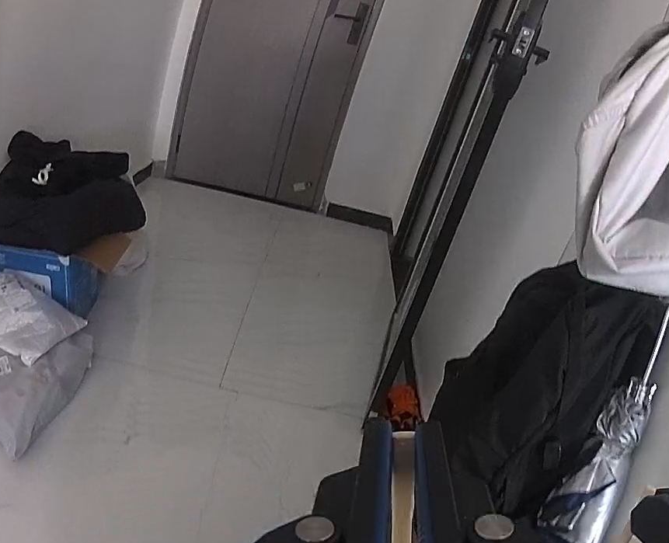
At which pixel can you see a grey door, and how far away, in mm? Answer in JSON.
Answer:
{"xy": [289, 22], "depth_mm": 2114}

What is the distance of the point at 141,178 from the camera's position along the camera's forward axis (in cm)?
231.6

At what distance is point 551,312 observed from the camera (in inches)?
20.57

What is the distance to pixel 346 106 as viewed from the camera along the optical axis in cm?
229.4

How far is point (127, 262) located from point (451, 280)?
1.084 m

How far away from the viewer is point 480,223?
1.129 meters

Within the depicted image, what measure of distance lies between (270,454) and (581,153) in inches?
37.67

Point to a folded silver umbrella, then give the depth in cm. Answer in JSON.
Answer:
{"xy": [609, 457], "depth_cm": 42.0}

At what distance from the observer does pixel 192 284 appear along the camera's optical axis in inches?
64.53

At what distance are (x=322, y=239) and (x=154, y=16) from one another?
1313 mm

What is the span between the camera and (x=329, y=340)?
1554 mm

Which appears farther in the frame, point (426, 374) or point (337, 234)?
point (337, 234)

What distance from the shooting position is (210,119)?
2.354 meters

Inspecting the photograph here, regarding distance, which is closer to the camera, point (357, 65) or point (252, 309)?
point (252, 309)

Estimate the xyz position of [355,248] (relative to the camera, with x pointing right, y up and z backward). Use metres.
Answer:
(0.098, 0.106, -2.258)

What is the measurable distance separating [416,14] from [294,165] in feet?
3.244

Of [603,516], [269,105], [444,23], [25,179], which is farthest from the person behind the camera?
[269,105]

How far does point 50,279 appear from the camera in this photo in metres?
1.106

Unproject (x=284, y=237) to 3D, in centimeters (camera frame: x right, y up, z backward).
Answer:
(-22.8, 15.7, -218.5)
